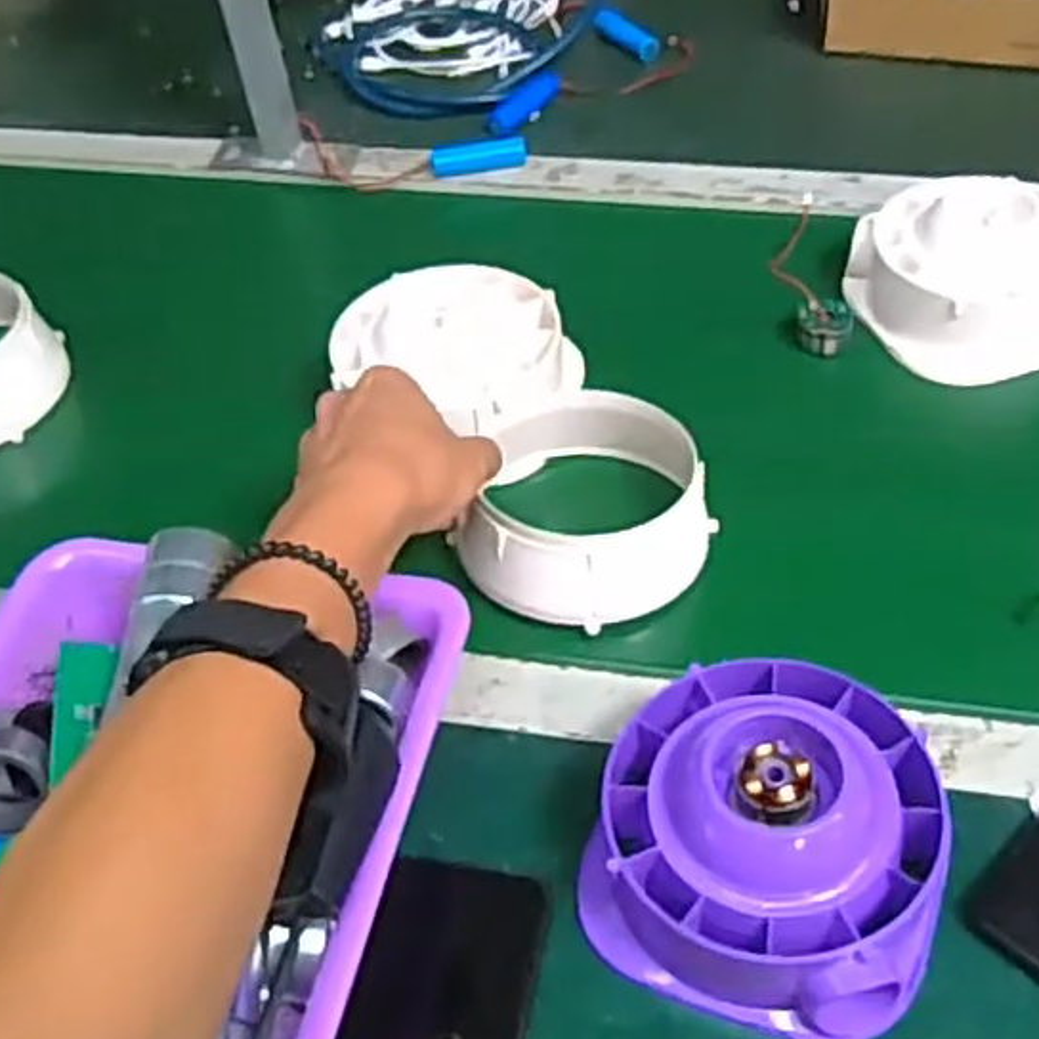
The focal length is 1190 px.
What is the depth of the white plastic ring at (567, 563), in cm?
59.2
